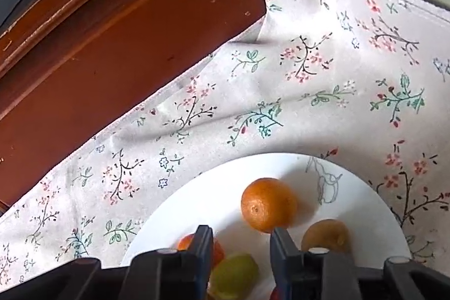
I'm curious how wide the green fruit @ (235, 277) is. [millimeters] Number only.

33

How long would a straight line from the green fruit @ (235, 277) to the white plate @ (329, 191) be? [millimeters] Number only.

77

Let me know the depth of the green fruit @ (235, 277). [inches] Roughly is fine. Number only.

8

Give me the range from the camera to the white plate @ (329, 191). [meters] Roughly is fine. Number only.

0.22

